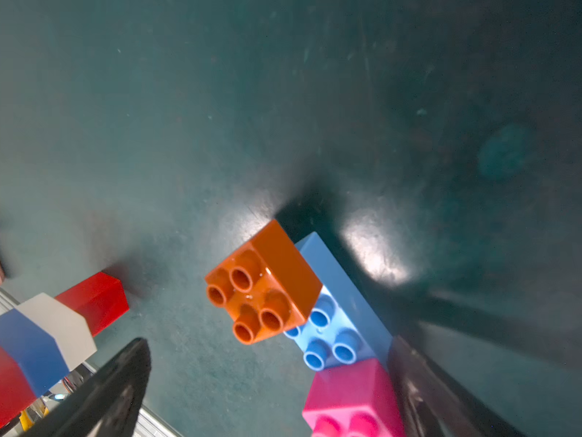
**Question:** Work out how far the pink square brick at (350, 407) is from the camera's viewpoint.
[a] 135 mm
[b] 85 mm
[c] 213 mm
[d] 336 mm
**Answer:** [b]

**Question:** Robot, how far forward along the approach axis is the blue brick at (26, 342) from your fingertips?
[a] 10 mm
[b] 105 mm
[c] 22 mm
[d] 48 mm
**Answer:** [d]

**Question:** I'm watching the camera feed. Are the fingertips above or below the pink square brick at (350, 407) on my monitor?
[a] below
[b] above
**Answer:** [b]

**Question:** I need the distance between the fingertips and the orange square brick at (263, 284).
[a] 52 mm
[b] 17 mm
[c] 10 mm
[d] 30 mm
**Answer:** [d]

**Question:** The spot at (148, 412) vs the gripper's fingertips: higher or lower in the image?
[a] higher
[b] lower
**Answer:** [b]

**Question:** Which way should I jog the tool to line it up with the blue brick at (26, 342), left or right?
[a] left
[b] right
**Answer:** [a]

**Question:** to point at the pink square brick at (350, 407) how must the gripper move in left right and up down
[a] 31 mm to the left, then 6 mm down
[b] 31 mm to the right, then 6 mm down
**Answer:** [b]

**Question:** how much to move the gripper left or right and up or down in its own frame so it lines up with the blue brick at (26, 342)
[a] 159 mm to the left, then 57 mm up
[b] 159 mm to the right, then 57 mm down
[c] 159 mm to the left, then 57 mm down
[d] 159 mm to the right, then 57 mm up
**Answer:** [c]

